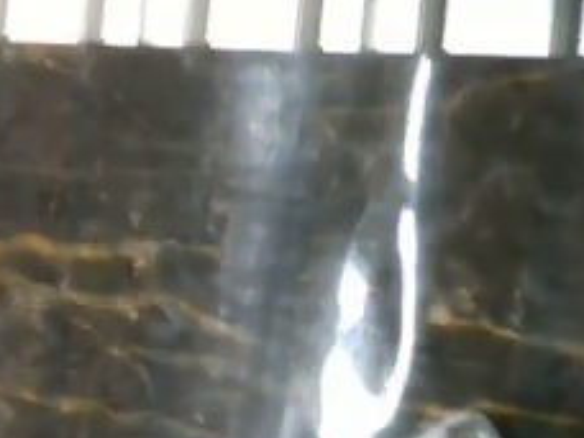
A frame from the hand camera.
What's the depth to the spot at pixel x=134, y=418? Round it. Write numbers in words. -> thirty-six centimetres
the depth at the spot at pixel x=513, y=267? Round it. Write numbers in words. -> thirty centimetres
Distance from the spot at pixel x=318, y=280 to the spot at pixel x=129, y=85? Round it. Write numbers in words. -> nine centimetres
For this image, determine the depth of the spot at pixel x=306, y=285. Round it. Write numbers in words. -> thirty-three centimetres
How much distance separates the camera from the spot at pixel x=318, y=280? Round it. Write numbers in words. -> thirty-three centimetres
Find the distance between the spot at pixel x=60, y=372 and the camera. Round it. Write numbers in words. -> thirty-eight centimetres
What depth would a depth sensor at the camera report for the spot at pixel x=129, y=85? Round it. Write numbers in words. -> thirty-seven centimetres
